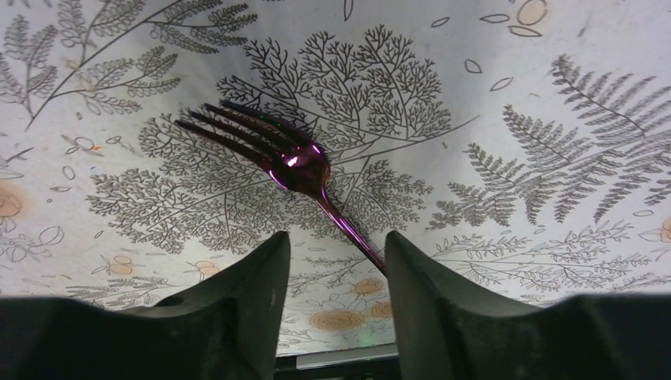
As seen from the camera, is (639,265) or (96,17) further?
(639,265)

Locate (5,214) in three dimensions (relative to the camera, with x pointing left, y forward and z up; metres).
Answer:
(0.145, 0.147, -0.009)

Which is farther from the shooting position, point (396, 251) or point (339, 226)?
point (339, 226)

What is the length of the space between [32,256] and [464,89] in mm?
217

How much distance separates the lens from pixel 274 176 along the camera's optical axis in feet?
0.433

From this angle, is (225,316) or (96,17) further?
(96,17)

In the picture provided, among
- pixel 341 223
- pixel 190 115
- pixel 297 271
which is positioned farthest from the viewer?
pixel 297 271

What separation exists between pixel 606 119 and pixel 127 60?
15.7cm

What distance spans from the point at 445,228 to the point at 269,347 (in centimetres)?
9.9

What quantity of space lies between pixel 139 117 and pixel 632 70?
15.8cm

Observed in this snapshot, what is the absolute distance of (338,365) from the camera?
327mm

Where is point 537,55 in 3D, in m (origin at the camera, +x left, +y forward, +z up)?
(-0.059, 0.101, 0.041)

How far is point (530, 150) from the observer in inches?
5.08

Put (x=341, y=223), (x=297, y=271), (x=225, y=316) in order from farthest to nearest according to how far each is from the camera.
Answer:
(x=297, y=271)
(x=341, y=223)
(x=225, y=316)

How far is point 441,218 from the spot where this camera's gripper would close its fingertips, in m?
0.050

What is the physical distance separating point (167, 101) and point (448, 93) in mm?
90

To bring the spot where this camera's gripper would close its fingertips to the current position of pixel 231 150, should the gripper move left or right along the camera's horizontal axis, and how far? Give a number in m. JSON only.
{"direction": "left", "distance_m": 0.037}

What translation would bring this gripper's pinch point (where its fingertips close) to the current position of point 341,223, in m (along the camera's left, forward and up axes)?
(-0.002, 0.005, 0.005)

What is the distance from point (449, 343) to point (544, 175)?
0.349 ft

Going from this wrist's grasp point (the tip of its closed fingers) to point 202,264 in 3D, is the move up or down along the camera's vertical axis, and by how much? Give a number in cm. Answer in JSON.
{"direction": "down", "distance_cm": 2.0}

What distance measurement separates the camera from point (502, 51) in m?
0.099

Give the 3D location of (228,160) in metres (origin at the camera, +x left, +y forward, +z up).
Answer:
(0.041, 0.128, 0.013)

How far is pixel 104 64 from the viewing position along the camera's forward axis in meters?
0.098

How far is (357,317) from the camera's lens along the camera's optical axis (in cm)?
24.5

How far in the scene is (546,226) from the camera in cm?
16.7

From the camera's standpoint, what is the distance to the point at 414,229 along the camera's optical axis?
165mm

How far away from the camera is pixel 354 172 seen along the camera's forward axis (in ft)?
0.442
